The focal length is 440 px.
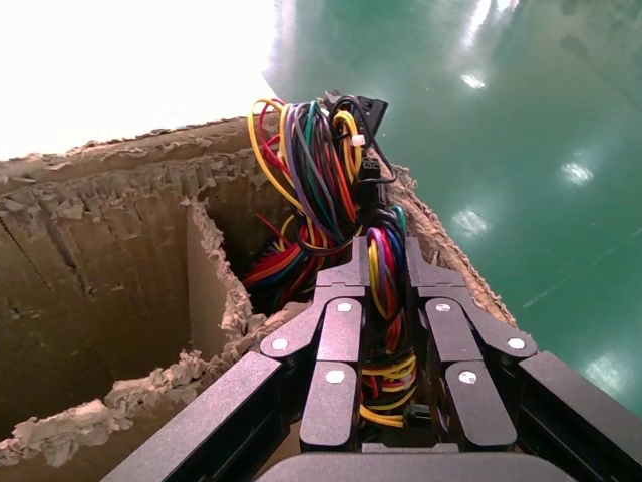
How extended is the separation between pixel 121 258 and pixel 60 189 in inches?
2.03

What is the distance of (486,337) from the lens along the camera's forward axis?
0.324 feet

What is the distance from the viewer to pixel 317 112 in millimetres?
177

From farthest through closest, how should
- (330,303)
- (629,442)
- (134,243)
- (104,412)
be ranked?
1. (134,243)
2. (104,412)
3. (330,303)
4. (629,442)

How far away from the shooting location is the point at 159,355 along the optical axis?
315 mm

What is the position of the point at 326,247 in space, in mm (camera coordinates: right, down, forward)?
(3, 3, 205)

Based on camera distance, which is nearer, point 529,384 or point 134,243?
point 529,384

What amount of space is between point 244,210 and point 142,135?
2.41 inches

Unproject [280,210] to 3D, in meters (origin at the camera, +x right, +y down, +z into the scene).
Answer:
(-0.022, -0.017, 0.246)

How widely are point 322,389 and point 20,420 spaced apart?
295 mm

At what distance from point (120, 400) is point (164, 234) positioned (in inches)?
3.64

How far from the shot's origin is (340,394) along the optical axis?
0.276ft

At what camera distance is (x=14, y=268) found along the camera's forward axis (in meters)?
0.207

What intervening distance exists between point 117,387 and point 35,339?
11.4 cm

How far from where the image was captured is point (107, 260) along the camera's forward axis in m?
0.229

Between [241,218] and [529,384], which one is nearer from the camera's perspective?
[529,384]

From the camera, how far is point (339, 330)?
0.103 meters

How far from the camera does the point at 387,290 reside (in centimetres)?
13.9

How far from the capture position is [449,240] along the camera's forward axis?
0.578 ft

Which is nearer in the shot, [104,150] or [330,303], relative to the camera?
[330,303]

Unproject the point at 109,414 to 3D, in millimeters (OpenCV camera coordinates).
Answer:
(-75, 62, 161)

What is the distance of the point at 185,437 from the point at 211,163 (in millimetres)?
155

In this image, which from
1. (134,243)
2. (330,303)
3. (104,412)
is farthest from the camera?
(134,243)
